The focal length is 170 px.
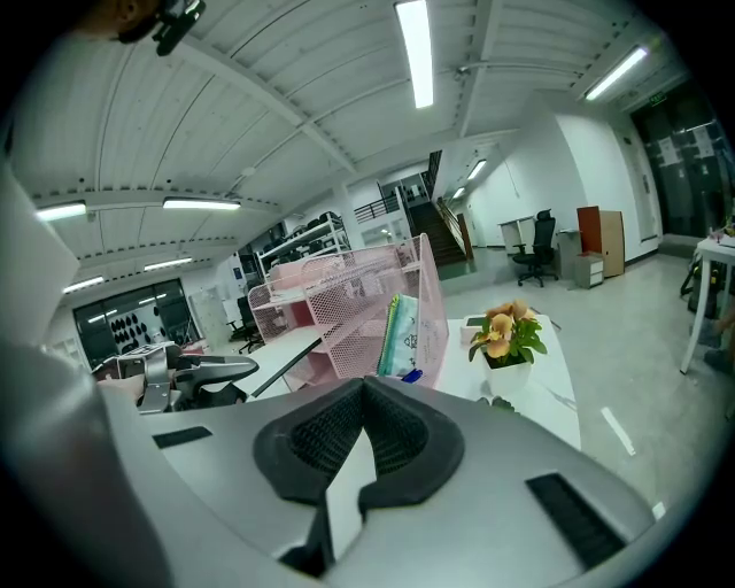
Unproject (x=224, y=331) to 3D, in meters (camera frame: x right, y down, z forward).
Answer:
(-4.482, 1.297, 4.533)

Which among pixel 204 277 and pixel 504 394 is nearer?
pixel 504 394

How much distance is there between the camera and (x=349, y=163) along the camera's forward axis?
2578 mm

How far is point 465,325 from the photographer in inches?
15.17

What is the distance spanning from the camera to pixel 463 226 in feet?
12.882

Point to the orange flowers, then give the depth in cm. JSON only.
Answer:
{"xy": [505, 333], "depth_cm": 21.0}

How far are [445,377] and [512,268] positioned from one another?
12.591 ft

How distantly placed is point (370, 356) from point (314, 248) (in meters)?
3.261

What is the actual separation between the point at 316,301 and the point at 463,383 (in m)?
0.299

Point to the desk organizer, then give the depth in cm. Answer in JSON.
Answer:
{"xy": [345, 310], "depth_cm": 26.4}

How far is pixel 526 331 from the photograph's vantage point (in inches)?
7.52

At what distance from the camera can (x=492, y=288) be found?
2.480 m

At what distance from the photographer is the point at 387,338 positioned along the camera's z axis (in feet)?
0.918

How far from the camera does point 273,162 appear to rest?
6.852 feet

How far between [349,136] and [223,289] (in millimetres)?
5665

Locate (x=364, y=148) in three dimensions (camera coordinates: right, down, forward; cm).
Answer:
(-2.5, -241.4, 247.5)

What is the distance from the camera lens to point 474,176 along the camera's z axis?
3795 millimetres

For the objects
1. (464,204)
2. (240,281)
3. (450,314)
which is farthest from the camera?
(240,281)

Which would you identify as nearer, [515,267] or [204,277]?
[515,267]
